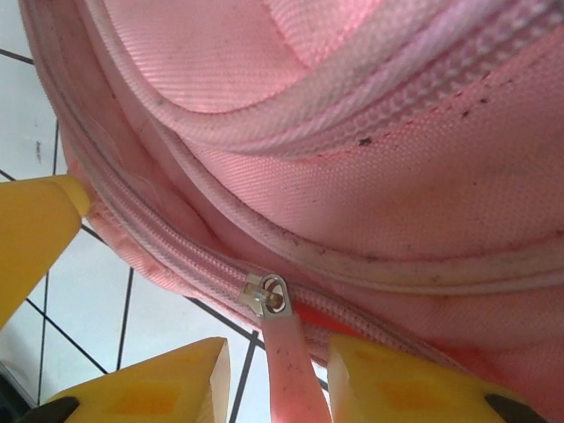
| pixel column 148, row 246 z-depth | 12.0 centimeters |
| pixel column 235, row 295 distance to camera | 10.0 centimeters |
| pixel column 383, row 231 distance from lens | 7.5 centimeters |
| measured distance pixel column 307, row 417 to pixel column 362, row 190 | 4.7 centimeters |
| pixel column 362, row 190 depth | 7.2 centimeters |
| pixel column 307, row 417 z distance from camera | 8.0 centimeters |
